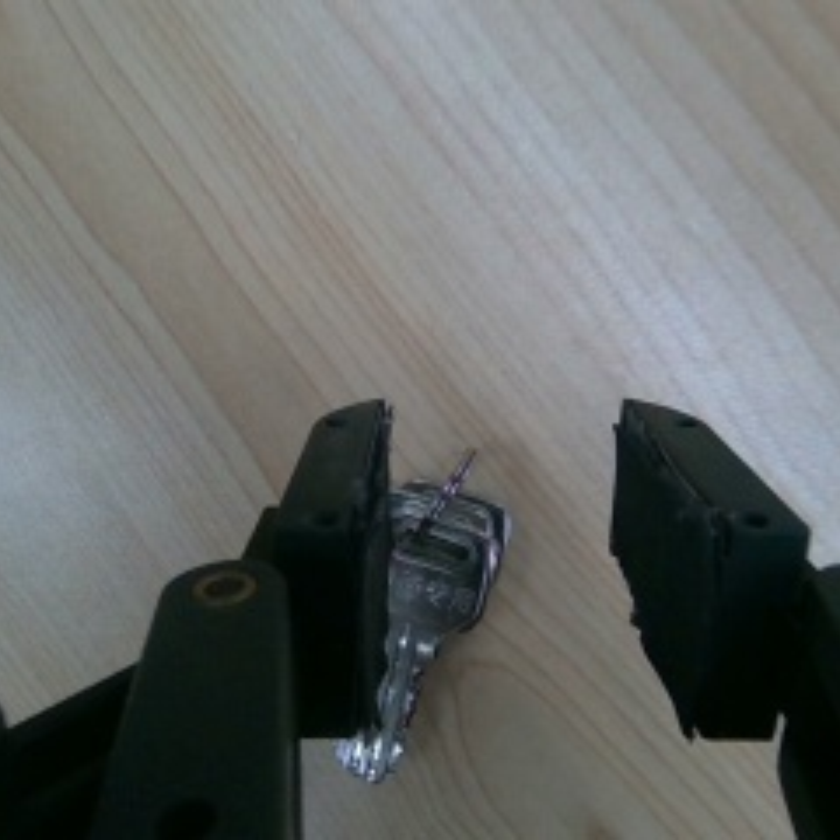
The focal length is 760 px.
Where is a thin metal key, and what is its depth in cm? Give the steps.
Pixel: (453, 526)
Endpoints: (397, 762), (460, 464)
Apparent size = sqrt((460 - 397)^2 + (762 - 464)^2) = 305 px
Actual size ≈ 6.0 cm
Distance from the camera = focal length * actual size / apparent size = 760 * 6.0 / 305 = 15.0 cm
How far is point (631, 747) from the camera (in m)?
0.15
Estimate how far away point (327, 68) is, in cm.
15.4
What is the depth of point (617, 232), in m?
0.15
